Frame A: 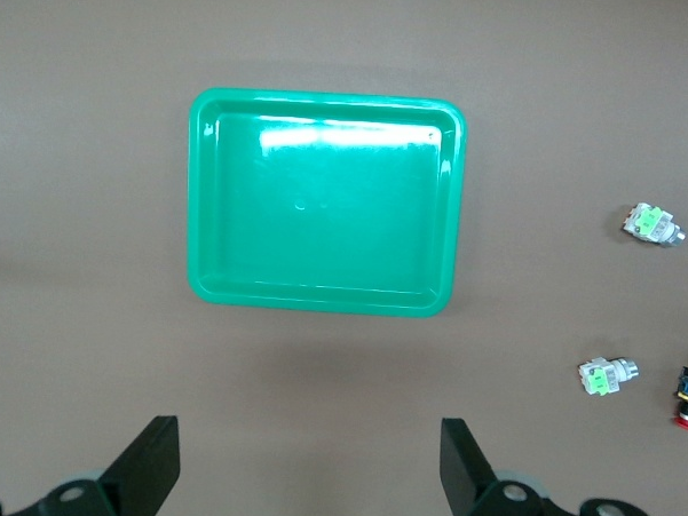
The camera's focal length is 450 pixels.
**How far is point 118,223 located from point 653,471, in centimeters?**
79.8 centimetres.

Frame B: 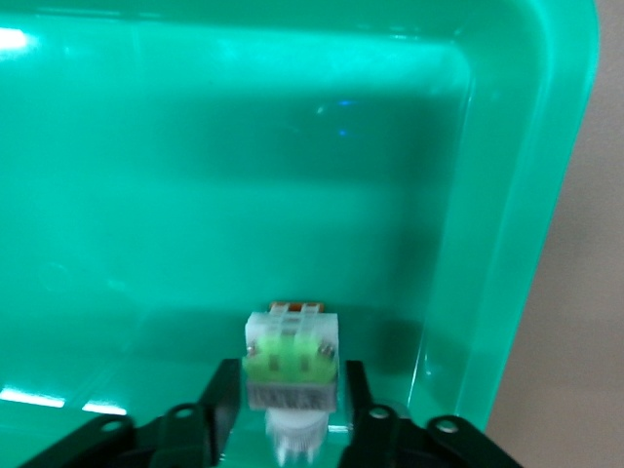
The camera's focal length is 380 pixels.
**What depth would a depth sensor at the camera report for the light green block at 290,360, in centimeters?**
14.4 centimetres.

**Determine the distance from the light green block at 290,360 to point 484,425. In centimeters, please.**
8.0 centimetres.

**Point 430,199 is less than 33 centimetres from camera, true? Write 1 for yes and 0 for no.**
1

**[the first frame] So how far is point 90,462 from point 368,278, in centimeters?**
48.3 centimetres.

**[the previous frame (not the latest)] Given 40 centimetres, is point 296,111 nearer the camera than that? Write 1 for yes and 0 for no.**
0

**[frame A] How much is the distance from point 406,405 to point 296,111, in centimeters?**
41.1 centimetres.

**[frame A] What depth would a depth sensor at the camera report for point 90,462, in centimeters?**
63.1 centimetres.

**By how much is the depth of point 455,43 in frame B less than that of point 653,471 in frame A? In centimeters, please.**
48.4 centimetres.

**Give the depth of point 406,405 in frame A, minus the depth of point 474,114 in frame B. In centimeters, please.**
47.2 centimetres.

